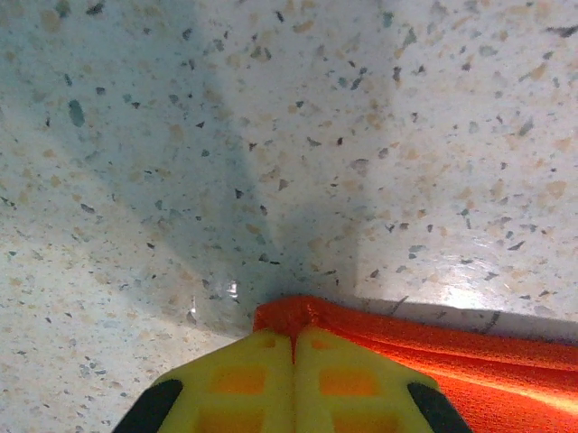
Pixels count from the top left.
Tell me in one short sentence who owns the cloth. I can't tell who owns the cloth from a photo.
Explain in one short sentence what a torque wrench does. A torque wrench tightens a bolt or nut to a set amount of turning force.
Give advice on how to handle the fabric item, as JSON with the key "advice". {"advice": "Pinch a fold firmly and lift slowly so it doesn't slip or snag."}
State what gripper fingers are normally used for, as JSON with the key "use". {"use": "grasping and holding objects"}
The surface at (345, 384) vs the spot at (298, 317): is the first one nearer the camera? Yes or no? Yes
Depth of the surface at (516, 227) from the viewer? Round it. Roughly 0.08m from the viewpoint.
